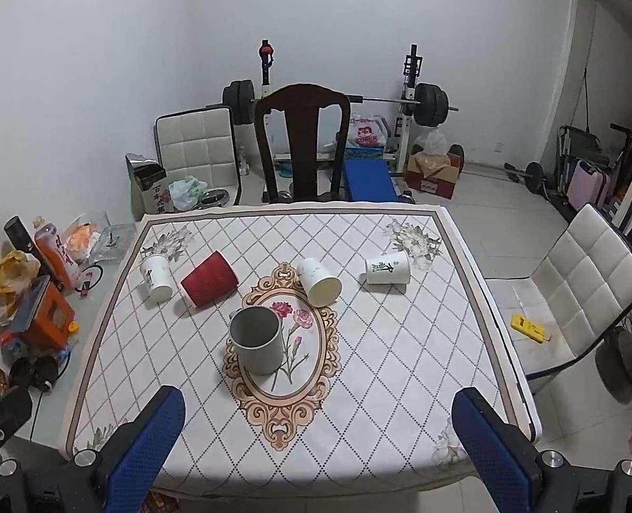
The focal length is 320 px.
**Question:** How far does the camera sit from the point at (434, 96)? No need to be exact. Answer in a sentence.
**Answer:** It's roughly 1.9 m from the lens.

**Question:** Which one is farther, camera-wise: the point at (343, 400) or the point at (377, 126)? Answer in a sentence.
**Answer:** The point at (377, 126) is the farther one.

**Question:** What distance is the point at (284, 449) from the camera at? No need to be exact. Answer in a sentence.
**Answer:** The depth is 0.4 m.

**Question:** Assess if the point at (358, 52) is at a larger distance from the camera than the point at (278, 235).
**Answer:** Yep.

